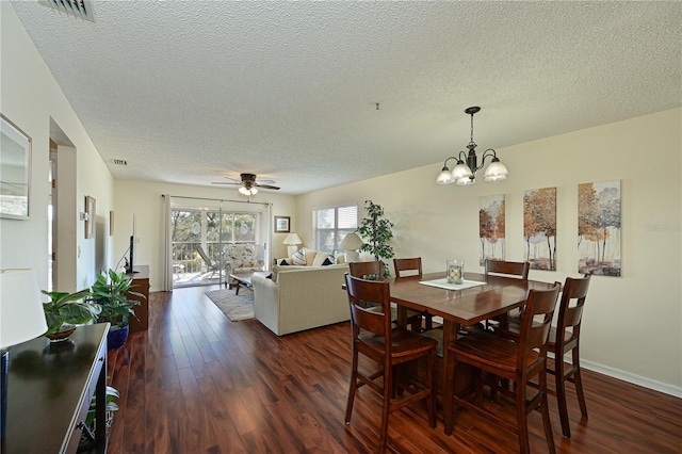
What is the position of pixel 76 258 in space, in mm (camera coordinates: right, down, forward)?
(-2350, 279, 2539)

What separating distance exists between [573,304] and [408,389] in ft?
6.64

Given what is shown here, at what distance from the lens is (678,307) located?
2404mm

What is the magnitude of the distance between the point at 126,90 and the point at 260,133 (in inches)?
46.6

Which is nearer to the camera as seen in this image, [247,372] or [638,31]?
[638,31]

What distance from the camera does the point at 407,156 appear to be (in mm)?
3916

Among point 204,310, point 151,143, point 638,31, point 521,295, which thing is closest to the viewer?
point 638,31

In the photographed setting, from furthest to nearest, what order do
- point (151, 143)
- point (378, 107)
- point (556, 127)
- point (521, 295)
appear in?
1. point (151, 143)
2. point (556, 127)
3. point (378, 107)
4. point (521, 295)

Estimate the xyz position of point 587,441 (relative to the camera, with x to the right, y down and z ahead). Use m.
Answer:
(1.58, 1.38, 1.83)

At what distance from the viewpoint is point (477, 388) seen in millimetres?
2105

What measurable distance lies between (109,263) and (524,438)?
6.12 meters

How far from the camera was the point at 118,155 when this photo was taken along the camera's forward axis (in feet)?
12.7

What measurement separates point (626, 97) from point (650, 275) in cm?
155

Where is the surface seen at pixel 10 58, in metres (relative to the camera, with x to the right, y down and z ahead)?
(-1.57, -0.80, 1.36)

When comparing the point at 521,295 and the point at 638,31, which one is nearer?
the point at 638,31

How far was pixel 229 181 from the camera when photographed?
5.73 meters

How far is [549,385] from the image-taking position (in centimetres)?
249

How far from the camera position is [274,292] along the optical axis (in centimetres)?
362

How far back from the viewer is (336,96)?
220cm

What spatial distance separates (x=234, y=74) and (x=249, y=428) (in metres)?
2.37

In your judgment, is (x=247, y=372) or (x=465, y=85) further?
(x=247, y=372)

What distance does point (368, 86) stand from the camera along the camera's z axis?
6.72 feet

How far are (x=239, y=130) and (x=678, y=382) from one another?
4.52 m
